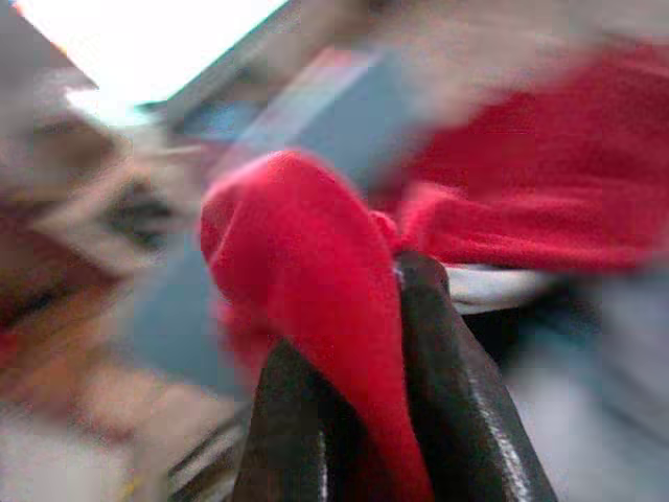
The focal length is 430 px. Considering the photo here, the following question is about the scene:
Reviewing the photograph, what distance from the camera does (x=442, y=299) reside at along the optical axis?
6.8 cm

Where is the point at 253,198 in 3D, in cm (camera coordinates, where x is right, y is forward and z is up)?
(-1.2, 6.2, 0.8)

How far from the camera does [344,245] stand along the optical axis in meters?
0.061

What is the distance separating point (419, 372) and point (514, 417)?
1.4 centimetres

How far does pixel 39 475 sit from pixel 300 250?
3.613 feet

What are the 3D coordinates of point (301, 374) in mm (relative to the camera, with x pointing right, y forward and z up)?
(-5, 60, -17)

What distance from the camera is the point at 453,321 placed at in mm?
64

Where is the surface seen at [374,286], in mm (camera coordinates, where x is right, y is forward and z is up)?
(5, 61, -5)

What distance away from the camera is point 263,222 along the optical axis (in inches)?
2.39

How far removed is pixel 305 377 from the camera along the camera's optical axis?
0.060 metres

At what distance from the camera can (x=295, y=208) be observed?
2.40 inches

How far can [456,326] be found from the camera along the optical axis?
0.064 metres

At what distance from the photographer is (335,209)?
0.208ft

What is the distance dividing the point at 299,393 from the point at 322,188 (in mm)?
30

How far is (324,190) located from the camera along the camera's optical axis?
0.064m
